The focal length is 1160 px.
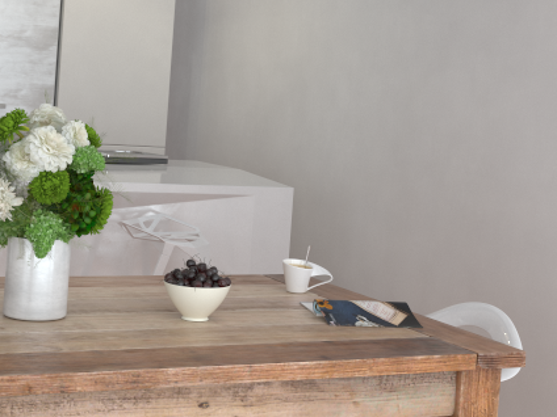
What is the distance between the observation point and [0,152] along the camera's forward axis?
7.50 ft

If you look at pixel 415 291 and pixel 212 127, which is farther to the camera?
pixel 212 127

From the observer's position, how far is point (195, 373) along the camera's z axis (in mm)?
2104

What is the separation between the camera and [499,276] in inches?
169

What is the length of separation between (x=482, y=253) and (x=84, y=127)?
7.58ft

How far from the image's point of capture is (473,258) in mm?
4436

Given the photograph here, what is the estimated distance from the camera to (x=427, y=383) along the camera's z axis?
7.92 ft

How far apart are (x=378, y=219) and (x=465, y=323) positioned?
185 cm

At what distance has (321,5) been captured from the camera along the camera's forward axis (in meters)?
5.47

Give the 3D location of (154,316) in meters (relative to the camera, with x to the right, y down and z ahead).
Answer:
(-0.27, 0.23, 2.53)

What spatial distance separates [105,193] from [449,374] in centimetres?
81

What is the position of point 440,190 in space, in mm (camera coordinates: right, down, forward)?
(640, -72, 4619)

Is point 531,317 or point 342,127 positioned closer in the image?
point 531,317

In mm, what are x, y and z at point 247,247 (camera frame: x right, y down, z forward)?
(-121, 149, 4590)

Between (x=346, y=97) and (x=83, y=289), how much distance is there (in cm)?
266

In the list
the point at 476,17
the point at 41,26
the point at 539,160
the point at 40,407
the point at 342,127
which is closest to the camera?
the point at 40,407

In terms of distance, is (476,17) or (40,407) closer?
(40,407)

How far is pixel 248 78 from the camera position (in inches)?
241

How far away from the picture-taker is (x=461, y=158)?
4503mm

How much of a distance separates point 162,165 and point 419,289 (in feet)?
3.91

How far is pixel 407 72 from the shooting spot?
483 centimetres

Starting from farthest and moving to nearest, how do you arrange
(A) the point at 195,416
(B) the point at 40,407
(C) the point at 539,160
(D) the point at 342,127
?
(D) the point at 342,127
(C) the point at 539,160
(A) the point at 195,416
(B) the point at 40,407

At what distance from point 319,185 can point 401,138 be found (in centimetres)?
69
